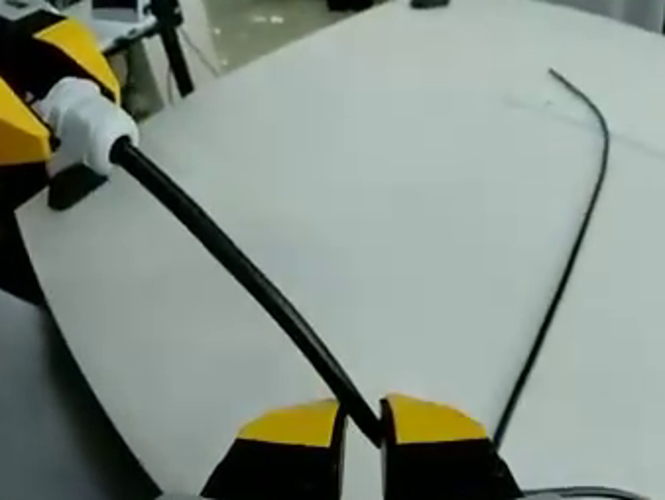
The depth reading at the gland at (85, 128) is 9 cm.
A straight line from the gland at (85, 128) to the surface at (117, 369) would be 27 cm long.
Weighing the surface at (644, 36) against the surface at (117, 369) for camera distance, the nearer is the surface at (117, 369).
